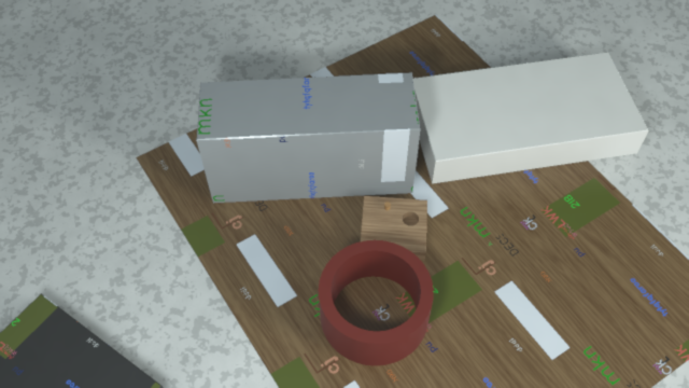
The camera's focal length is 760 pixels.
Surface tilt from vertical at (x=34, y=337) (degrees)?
90°.

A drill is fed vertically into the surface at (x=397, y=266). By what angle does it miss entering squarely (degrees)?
90°.

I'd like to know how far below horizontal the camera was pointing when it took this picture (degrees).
56°.

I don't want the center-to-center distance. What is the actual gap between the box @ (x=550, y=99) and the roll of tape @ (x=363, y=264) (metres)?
0.106 m.

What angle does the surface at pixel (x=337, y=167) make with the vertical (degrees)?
0°.

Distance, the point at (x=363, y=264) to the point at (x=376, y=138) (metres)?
0.114 m.

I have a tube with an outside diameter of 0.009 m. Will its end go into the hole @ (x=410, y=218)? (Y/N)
Y.

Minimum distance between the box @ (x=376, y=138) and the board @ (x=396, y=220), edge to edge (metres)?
0.009 m.

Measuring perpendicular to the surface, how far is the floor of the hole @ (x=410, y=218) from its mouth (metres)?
0.008 m.

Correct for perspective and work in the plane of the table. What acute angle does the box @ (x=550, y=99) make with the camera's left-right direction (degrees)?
10°.

